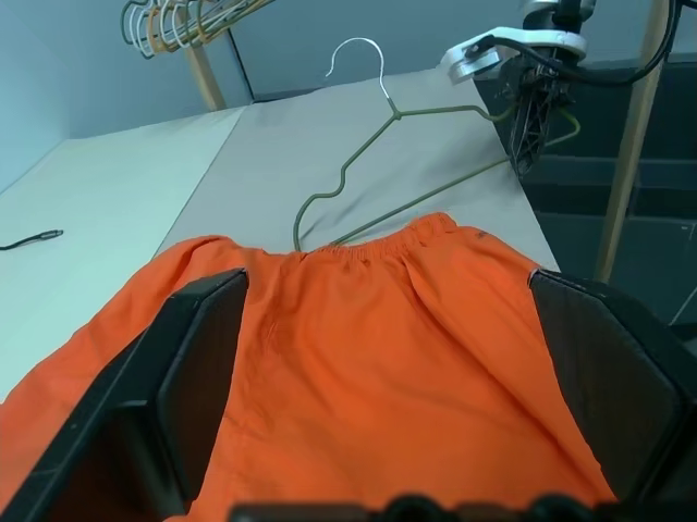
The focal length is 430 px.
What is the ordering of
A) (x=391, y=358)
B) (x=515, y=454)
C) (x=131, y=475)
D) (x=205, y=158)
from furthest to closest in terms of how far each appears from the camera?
(x=205, y=158) > (x=391, y=358) > (x=515, y=454) > (x=131, y=475)

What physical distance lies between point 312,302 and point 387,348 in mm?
72

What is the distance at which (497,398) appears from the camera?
9.64 inches

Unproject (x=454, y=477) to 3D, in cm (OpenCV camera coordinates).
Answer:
(5.5, 11.0, 21.6)

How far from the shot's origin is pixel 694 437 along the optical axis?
0.06 meters

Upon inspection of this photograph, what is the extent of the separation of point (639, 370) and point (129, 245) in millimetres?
554

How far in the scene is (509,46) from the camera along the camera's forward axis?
13.73 inches

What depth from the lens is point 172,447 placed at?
0.07 meters

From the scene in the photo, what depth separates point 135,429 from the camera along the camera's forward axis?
61 millimetres

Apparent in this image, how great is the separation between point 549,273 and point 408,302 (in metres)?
0.21

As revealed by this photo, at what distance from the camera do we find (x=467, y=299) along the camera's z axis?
28.5 cm

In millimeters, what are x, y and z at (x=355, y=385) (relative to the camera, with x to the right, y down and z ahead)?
(6, 79, 273)

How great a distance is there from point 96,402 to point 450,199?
0.40 meters

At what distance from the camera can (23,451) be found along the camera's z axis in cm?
29.5

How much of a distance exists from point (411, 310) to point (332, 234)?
0.512 feet

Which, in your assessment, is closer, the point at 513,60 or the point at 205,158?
the point at 513,60

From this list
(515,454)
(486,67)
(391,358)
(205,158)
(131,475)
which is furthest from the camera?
(205,158)

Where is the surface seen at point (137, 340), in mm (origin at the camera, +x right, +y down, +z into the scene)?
(-34, 13, 70)

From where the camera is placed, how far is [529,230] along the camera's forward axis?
14.47 inches

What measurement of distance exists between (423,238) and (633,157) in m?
0.62

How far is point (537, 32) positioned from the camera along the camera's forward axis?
348mm

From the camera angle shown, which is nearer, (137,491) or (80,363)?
(137,491)

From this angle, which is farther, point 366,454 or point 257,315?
point 257,315
